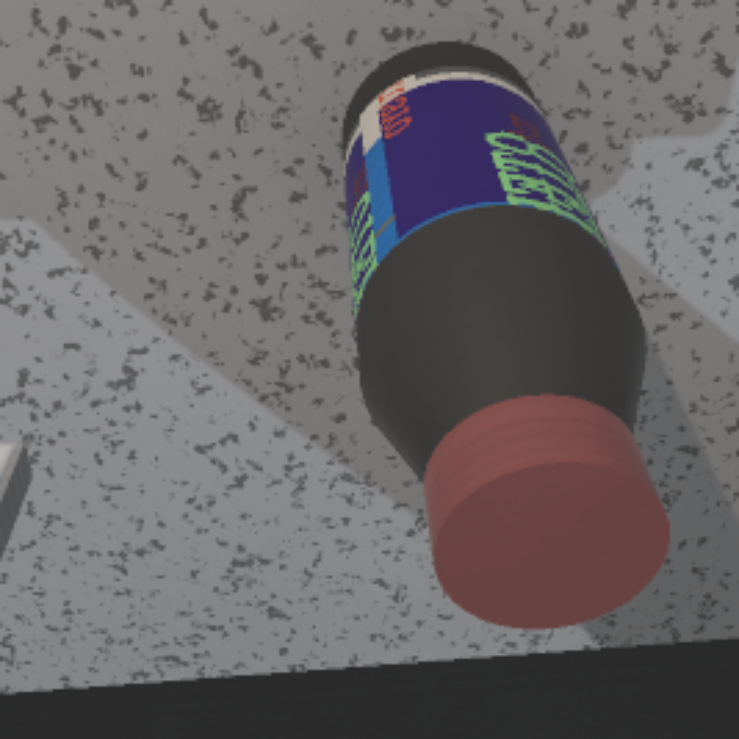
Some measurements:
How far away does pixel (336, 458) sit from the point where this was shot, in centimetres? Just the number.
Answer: 29
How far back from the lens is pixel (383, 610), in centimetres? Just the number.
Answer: 33
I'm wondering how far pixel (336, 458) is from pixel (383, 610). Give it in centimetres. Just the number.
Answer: 6
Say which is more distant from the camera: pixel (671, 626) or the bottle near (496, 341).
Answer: pixel (671, 626)
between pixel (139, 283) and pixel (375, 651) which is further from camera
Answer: pixel (375, 651)
